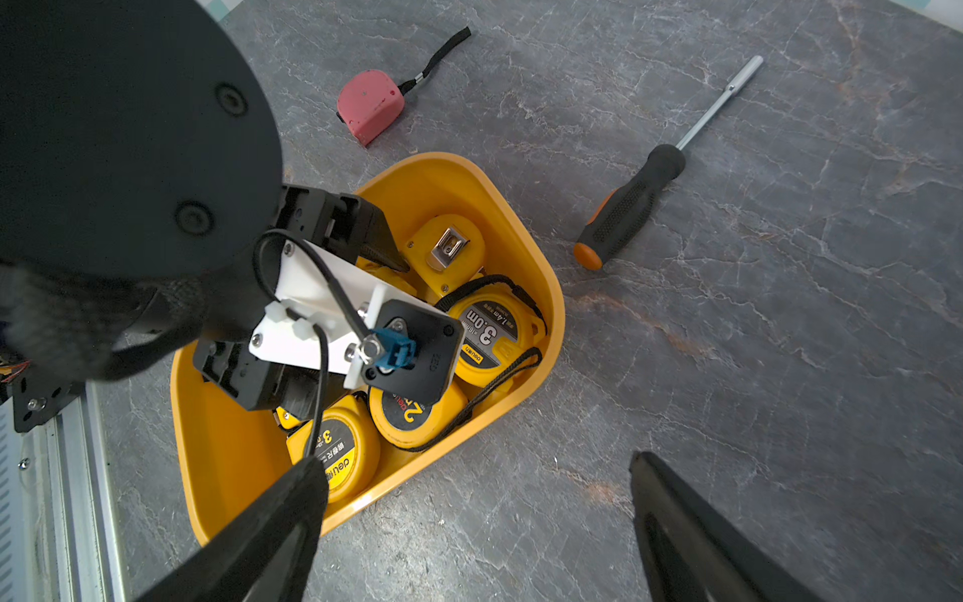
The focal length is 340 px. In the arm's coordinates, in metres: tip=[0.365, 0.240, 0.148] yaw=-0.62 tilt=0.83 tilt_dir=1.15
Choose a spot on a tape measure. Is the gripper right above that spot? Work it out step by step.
Tape measure: at (409, 423)
Going straight down, the gripper lands at: (520, 449)
Gap right in the image ≈ -0.067 m
Gap up in the image ≈ 0.015 m
Image right, in the arm's axes = (cos(yaw), sin(yaw)) = (cos(-0.62), sin(-0.62)) = (0.814, -0.581)
Image up, in the arm's axes = (-sin(yaw), cos(yaw)) = (0.581, 0.814)
Move = gap right · image right + gap up · image up = -0.067 · (0.814, -0.581) + 0.015 · (0.581, 0.814) = (-0.046, 0.051) m
Target = tip + move = (0.365, 0.240) + (-0.046, 0.051) = (0.319, 0.291) m
Length of the move = √((-0.046)² + 0.051²) = 0.069 m
Lined up (within 0.02 m)? 0.069 ≥ 0.02, so no
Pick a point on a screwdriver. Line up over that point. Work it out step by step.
Screwdriver: at (620, 218)
Going straight down, the gripper lands at: (520, 449)
Gap right in the image ≈ 0.072 m
Gap up in the image ≈ 0.132 m
Image right, in the arm's axes = (cos(yaw), sin(yaw)) = (cos(-0.62), sin(-0.62)) = (0.814, -0.581)
Image up, in the arm's axes = (-sin(yaw), cos(yaw)) = (0.581, 0.814)
Move = gap right · image right + gap up · image up = 0.072 · (0.814, -0.581) + 0.132 · (0.581, 0.814) = (0.135, 0.066) m
Target = tip + move = (0.365, 0.240) + (0.135, 0.066) = (0.500, 0.306) m
Length of the move = √(0.135² + 0.066²) = 0.150 m
Lined up to begin with (within 0.02 m)? 0.150 ≥ 0.02, so no
